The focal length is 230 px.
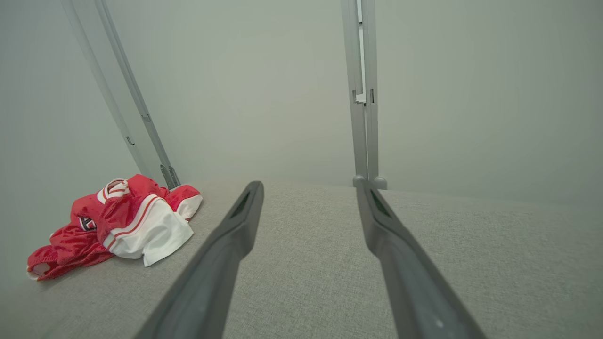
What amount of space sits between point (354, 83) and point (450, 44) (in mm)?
231

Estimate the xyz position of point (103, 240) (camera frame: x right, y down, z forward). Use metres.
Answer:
(-0.283, 0.103, 0.324)

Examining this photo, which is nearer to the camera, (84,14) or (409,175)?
(409,175)

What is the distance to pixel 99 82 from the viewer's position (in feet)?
2.516

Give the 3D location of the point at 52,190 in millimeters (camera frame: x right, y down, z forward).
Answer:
(-761, 64, 676)

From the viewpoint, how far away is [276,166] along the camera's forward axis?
887 mm

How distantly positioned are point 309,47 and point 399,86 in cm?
26.8

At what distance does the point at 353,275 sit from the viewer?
25.3 centimetres

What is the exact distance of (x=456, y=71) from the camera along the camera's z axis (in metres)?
0.518

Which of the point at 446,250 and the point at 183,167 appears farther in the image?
the point at 183,167

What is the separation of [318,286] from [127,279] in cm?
26.7

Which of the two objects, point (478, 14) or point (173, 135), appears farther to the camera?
point (173, 135)

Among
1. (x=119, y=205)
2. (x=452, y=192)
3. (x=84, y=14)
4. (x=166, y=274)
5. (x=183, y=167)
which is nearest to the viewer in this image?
(x=166, y=274)

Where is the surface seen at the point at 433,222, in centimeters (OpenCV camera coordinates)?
(18.1, 7.3, 31.3)

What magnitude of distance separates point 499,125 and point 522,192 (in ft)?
0.616

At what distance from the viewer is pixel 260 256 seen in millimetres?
302

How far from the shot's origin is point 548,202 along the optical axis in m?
0.537

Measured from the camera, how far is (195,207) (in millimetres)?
435

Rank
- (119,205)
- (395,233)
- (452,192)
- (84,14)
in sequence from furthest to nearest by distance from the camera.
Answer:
(84,14) → (452,192) → (119,205) → (395,233)

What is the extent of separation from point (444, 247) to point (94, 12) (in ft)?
4.639

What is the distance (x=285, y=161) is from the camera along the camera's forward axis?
857 millimetres

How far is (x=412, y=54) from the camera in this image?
0.542m

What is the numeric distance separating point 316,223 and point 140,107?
44.47 inches
